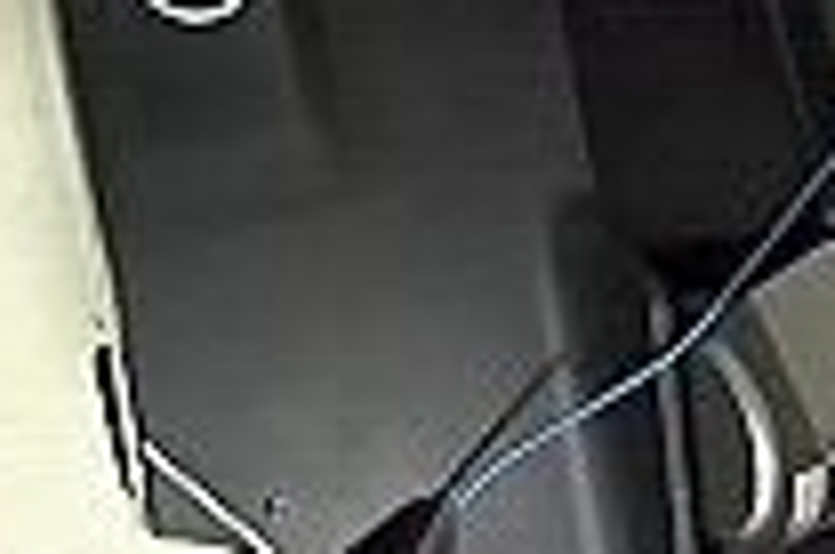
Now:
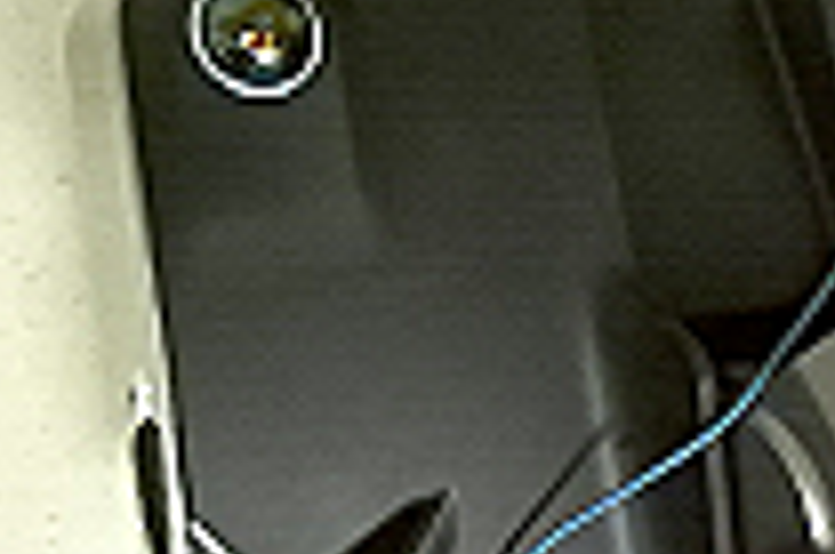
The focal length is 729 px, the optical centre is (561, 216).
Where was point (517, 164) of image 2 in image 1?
[472, 89]
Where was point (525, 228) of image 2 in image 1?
[480, 155]
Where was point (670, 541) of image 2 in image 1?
[625, 463]
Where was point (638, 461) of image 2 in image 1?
[595, 386]
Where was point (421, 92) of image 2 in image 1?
[368, 14]
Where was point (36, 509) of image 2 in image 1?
[37, 429]
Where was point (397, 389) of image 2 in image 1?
[350, 316]
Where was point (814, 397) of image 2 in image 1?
[766, 326]
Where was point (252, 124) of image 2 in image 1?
[187, 49]
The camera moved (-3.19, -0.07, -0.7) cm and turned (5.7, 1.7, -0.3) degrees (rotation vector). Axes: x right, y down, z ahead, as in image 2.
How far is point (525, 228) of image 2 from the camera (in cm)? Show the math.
Match in image 1: (480, 155)
Lens distortion: small
Without the rotation = (480, 155) rotated by (-5.7, -1.7, 0.3) degrees = (458, 227)
Parallax in x = 458 − 525 = -67 px
Pixels from centre = 458 − 561 = -103 px
Depth = (focal length × move right − pixels from centre × move ahead) / parallax = (729 × (-3.19) − (-103) × (-0.7)) / (-67) = (-2325.51 − 72.1) / (-67) = -2397.61 / (-67) = 35.8 cm
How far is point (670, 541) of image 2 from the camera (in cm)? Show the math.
Match in image 1: (625, 463)
Lens distortion: small
Without the rotation = (625, 463) rotated by (-5.7, -1.7, 0.3) degrees = (604, 547)
Parallax in x = 604 − 670 = -66 px
Pixels from centre = 604 − 561 = 43 px
Depth = (focal length × move right − pixels from centre × move ahead) / parallax = (729 × (-3.19) − 43 × (-0.7)) / (-66) = (-2325.51 − (-30.1)) / (-66) = -2295.41 / (-66) = 34.8 cm
